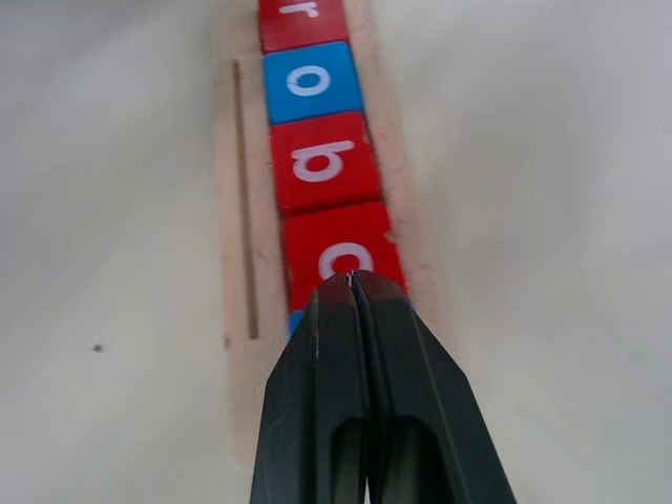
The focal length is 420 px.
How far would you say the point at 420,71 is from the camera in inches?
6.24

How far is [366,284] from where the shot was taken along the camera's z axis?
0.265 ft

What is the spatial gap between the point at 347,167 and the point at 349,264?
31 millimetres

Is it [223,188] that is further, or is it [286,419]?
[223,188]

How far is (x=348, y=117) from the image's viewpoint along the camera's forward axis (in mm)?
133

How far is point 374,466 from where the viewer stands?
63 millimetres

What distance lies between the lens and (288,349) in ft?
0.231

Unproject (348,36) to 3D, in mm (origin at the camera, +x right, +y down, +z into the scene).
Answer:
(7, -78, 149)

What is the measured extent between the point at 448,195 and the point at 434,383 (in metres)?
0.091

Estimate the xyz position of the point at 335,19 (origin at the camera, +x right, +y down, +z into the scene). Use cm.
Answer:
(0.2, -8.7, 15.3)

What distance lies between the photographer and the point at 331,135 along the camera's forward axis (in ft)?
0.428

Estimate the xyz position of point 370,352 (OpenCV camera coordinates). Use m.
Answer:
(0.007, 0.016, 0.066)

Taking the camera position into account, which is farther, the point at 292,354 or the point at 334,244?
the point at 334,244

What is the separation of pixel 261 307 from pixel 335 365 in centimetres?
5.6

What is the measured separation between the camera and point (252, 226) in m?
0.127

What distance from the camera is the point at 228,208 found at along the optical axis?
0.131 m

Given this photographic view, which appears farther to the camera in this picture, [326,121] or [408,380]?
[326,121]

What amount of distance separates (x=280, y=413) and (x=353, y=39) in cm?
13.5

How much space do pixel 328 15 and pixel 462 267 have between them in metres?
0.105

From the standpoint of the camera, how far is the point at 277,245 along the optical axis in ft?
0.401

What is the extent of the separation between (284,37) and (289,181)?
0.204ft
